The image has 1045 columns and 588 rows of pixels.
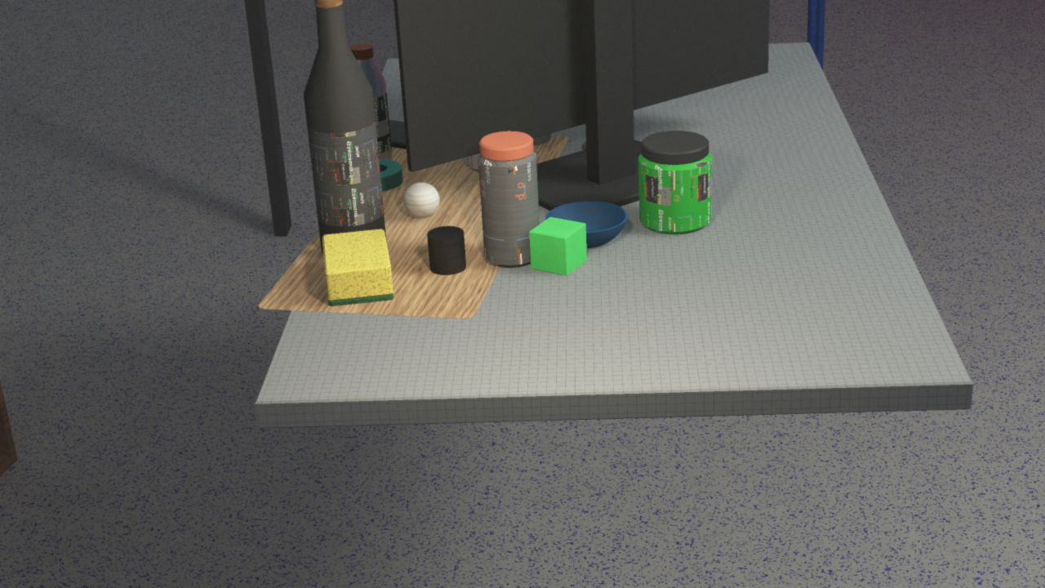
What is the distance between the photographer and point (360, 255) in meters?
1.667

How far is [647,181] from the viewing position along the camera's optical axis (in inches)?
69.36

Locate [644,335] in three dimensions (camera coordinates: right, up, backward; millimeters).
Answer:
(122, -41, -1551)

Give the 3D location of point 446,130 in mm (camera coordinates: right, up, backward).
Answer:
(-87, 188, -1778)

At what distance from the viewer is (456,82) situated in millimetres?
1764

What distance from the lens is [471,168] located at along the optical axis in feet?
6.535

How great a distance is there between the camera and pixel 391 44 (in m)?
5.299

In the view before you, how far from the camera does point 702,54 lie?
1.964 meters

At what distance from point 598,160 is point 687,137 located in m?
0.149

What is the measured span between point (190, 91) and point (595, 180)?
10.702ft

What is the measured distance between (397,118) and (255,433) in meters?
0.949

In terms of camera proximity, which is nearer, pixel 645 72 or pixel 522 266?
pixel 522 266

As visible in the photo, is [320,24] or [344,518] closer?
[320,24]

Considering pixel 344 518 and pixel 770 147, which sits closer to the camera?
pixel 770 147

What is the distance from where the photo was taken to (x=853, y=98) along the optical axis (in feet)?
14.891

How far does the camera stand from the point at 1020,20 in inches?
204.33

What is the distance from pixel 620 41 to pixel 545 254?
315 mm
